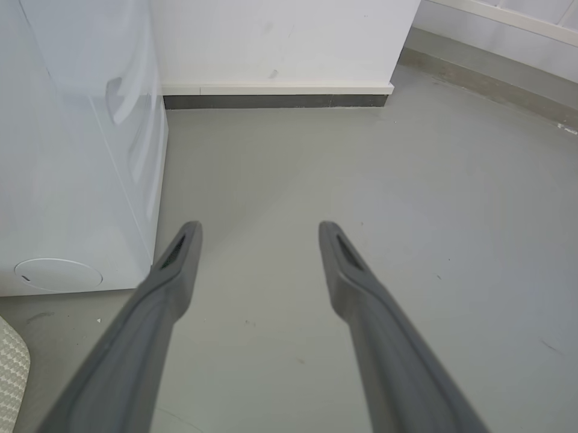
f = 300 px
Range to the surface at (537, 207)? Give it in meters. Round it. Approx. 0.82 m
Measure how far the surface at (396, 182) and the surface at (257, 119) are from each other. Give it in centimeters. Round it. Approx. 43 cm
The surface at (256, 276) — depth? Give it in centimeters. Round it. Approx. 56 cm
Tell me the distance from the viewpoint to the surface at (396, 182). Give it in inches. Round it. Approx. 31 in
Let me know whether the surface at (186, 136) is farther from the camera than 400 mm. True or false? True
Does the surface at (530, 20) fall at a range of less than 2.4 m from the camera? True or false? True
